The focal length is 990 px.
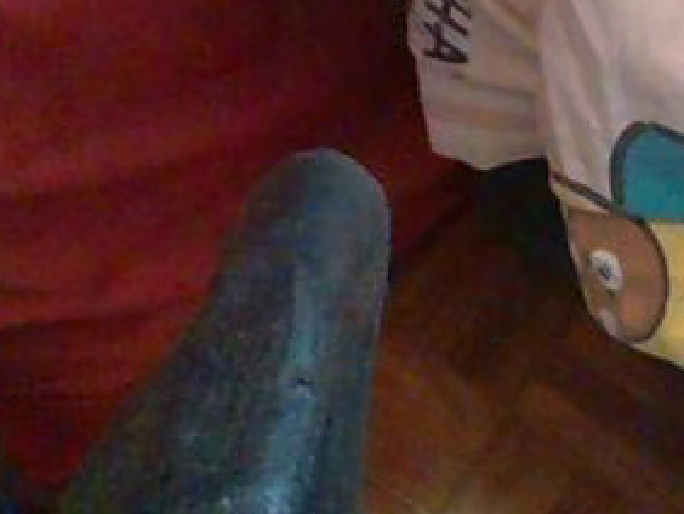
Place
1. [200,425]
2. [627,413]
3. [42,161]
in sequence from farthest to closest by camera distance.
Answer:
[627,413]
[42,161]
[200,425]

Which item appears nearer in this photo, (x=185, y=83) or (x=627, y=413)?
(x=185, y=83)

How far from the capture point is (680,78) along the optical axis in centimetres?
23.0

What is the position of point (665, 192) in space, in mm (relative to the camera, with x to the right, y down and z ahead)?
(86, -17, 254)

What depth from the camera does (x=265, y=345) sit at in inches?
2.71

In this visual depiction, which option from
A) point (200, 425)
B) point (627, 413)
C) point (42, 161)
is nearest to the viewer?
point (200, 425)

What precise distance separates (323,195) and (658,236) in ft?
0.635

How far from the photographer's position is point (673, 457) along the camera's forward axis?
53.9 cm

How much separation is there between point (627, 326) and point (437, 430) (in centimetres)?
28.8

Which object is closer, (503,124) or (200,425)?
(200,425)

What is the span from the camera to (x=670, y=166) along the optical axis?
0.247 metres

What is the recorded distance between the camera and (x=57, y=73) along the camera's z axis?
0.342m

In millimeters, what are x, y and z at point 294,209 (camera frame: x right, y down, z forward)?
(-4, -4, 88)

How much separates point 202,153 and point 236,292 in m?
0.342

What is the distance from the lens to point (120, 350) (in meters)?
0.464

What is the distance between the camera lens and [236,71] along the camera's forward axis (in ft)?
1.303

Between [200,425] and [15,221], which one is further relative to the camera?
[15,221]

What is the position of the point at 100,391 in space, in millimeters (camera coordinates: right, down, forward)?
(-111, 62, 485)

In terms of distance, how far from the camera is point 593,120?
0.861 feet

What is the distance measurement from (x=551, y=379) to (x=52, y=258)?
294 millimetres

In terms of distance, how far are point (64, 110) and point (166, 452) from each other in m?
0.310

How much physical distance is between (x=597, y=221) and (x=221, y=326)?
0.225m

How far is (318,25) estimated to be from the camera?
0.418 metres
